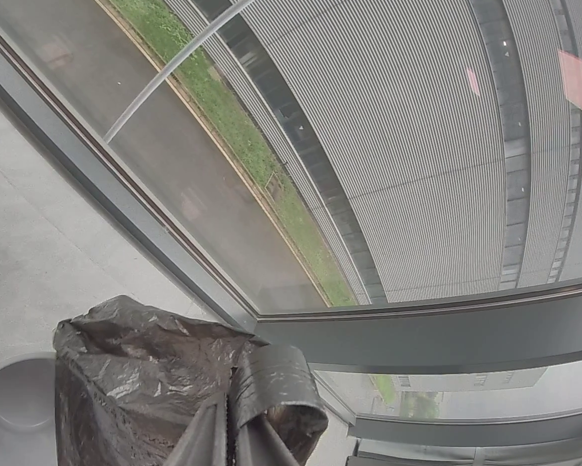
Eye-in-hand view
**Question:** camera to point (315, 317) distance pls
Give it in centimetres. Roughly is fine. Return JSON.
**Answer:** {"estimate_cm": 79}

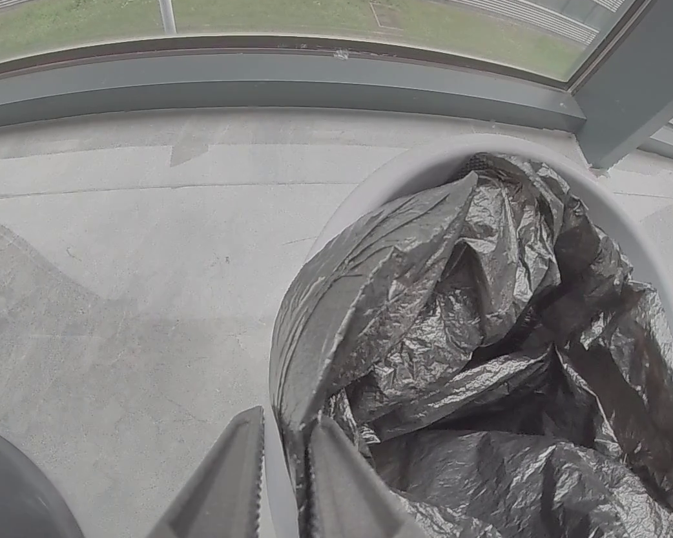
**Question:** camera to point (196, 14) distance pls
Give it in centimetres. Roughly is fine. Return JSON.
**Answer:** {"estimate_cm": 33}

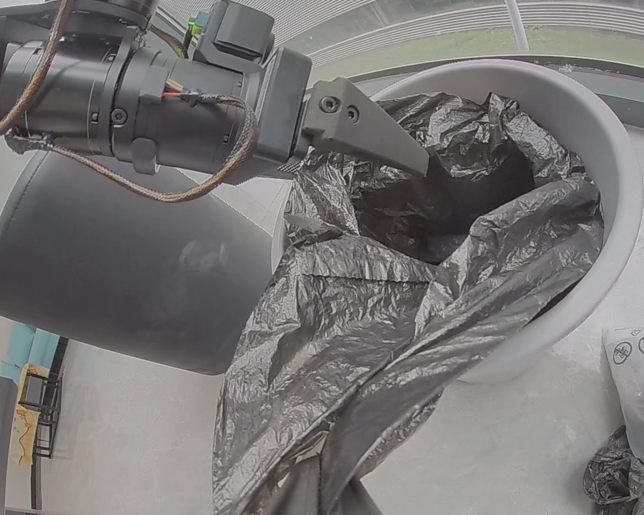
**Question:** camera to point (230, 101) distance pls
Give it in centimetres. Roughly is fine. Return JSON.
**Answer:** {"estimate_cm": 11}

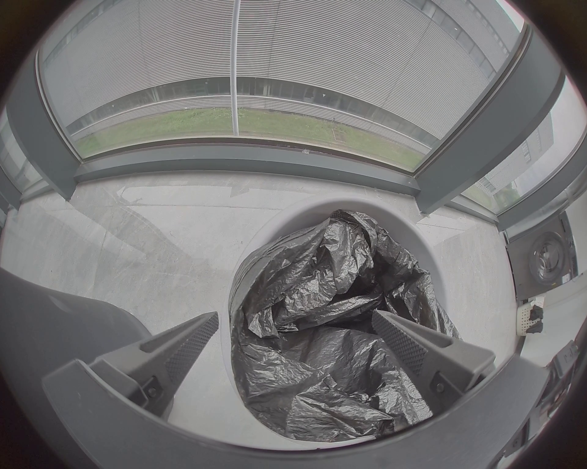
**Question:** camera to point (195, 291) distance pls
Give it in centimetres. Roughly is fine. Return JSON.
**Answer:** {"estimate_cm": 29}

